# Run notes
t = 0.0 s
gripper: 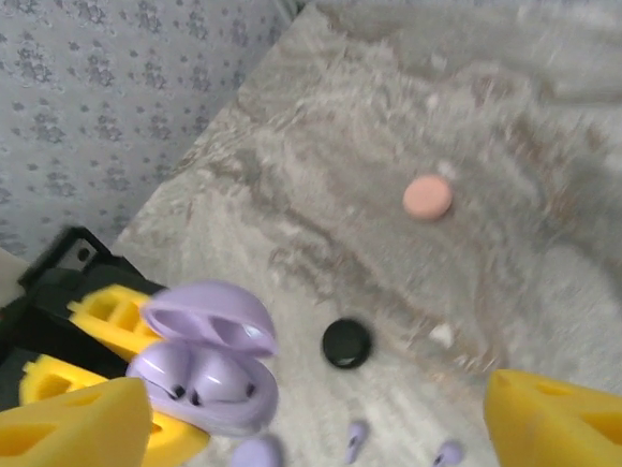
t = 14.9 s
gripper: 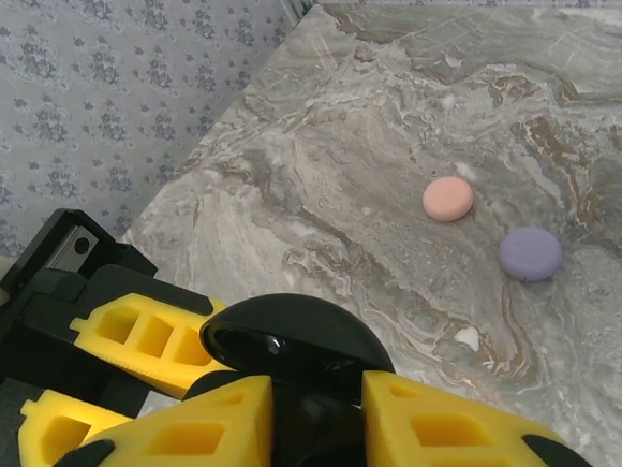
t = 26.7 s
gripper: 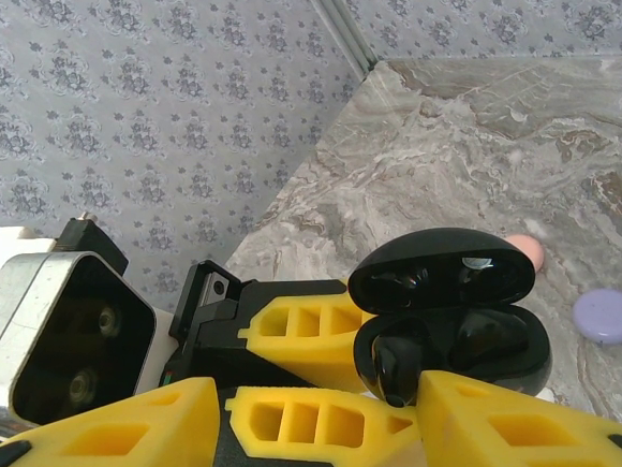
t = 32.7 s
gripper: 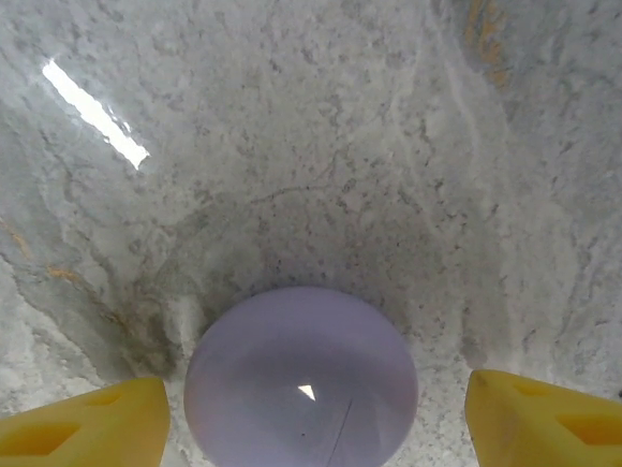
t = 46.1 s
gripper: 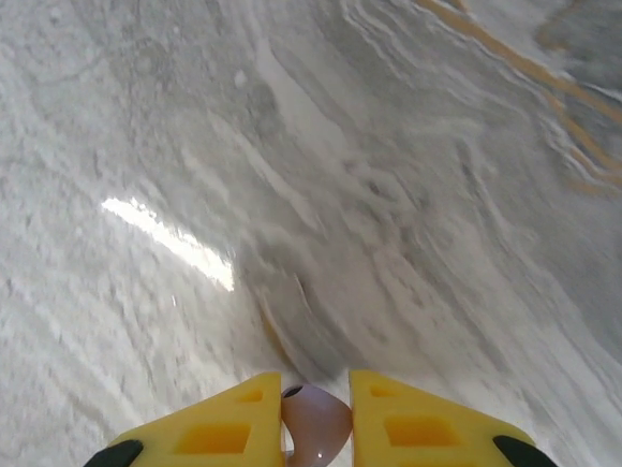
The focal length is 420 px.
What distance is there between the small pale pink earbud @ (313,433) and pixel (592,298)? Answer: 6.7 cm
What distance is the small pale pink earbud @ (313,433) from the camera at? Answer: 8.3 cm
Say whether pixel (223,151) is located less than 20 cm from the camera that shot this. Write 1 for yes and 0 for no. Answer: 1
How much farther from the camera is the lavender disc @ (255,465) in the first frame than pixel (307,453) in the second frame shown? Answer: 29.3 cm
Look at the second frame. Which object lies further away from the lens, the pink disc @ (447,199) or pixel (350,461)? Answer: The pink disc @ (447,199)
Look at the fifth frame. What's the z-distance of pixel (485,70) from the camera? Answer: 7.8 cm
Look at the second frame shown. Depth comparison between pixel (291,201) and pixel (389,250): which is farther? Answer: Pixel (291,201)
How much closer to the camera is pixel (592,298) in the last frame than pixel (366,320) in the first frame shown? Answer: 31.9 cm
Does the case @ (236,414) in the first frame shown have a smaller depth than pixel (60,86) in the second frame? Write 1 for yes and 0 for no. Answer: 1
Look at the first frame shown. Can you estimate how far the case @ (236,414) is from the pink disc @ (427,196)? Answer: 34.6 cm
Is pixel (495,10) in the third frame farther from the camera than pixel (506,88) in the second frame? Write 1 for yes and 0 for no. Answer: 1
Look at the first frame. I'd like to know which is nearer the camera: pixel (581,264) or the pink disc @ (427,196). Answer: Pixel (581,264)
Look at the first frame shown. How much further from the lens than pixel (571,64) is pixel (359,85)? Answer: 14.5 cm
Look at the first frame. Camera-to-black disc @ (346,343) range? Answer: 38.8 cm
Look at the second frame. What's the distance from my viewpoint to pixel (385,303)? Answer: 41.0 cm
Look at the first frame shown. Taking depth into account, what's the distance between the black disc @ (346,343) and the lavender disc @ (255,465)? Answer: 13.9 cm
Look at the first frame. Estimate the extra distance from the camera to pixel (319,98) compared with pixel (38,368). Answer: 47.5 cm
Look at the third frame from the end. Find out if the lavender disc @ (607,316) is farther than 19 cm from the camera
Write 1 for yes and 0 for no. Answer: 1
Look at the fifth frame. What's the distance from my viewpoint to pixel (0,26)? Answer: 8.2 cm
